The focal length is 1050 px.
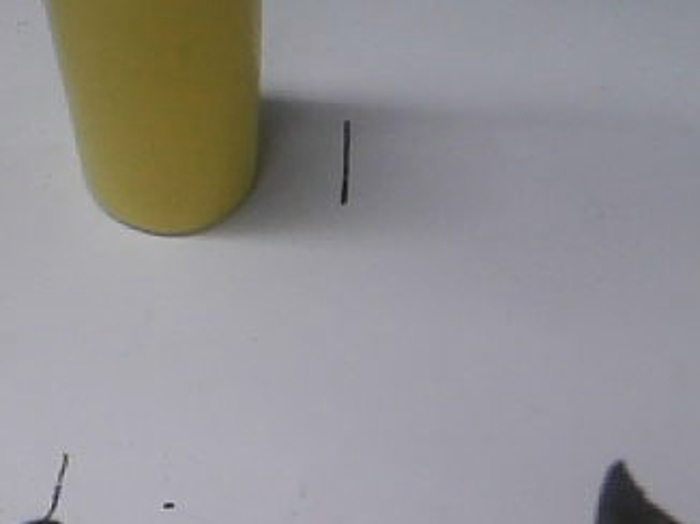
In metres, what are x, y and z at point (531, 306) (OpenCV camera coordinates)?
(0.063, 0.015, 0.369)

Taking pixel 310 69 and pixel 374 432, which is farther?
pixel 310 69

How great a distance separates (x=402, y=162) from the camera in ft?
1.297

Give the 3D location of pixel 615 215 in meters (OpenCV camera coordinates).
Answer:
(0.097, -0.017, 0.391)

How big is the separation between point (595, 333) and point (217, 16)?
0.171m

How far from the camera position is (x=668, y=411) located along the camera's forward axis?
0.352 meters

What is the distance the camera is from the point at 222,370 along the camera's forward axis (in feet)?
1.129

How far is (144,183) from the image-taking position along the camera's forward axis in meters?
0.340

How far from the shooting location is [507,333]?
362mm

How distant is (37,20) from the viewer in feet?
1.356

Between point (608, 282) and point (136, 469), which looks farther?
point (608, 282)

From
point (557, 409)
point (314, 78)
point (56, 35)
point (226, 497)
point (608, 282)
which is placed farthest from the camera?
point (314, 78)

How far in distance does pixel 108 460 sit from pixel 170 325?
0.165ft

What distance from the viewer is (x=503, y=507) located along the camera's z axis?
329mm

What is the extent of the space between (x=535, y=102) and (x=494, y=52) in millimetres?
28

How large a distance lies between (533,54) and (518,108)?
29 millimetres

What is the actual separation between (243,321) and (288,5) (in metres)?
0.145

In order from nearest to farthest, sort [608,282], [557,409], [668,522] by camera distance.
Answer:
[668,522] → [557,409] → [608,282]

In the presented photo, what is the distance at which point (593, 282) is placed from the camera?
376 millimetres

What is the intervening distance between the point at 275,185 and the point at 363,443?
103mm

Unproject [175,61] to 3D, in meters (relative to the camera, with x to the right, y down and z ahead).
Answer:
(-0.047, -0.054, 0.287)

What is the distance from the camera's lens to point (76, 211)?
370mm

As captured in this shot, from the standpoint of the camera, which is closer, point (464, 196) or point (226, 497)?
point (226, 497)
